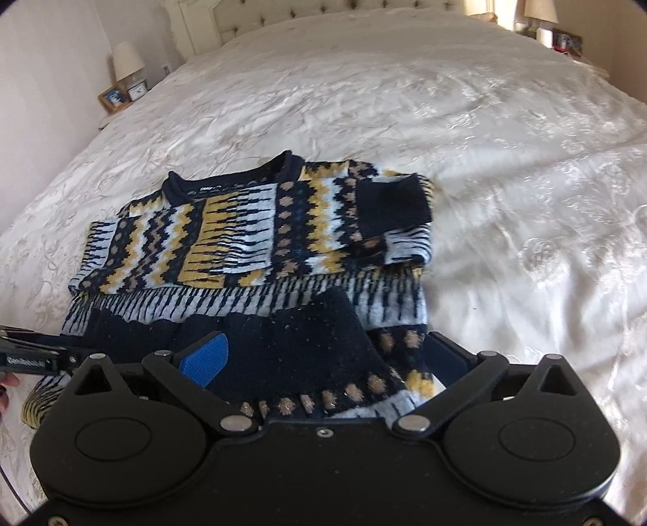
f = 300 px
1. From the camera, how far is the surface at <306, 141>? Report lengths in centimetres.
38.8 cm
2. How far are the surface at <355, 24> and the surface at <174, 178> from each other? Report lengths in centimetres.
104.6 cm
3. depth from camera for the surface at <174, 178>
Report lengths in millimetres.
365 mm
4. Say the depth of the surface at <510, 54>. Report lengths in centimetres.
60.8 cm
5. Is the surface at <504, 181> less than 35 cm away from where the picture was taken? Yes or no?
Yes
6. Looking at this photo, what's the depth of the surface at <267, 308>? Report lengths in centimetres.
22.3 cm
